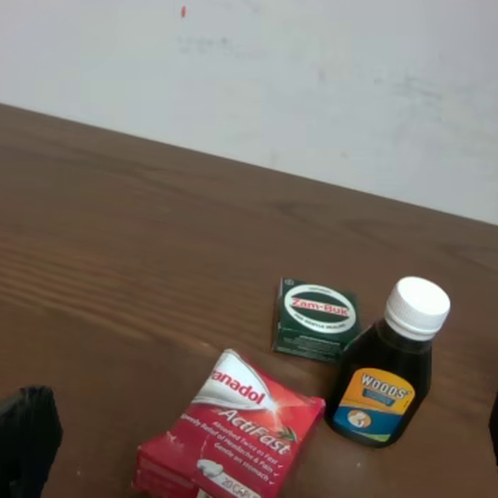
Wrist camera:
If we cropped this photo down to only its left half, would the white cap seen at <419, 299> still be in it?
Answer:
no
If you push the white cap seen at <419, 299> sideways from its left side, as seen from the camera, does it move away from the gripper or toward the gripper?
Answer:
away from the gripper
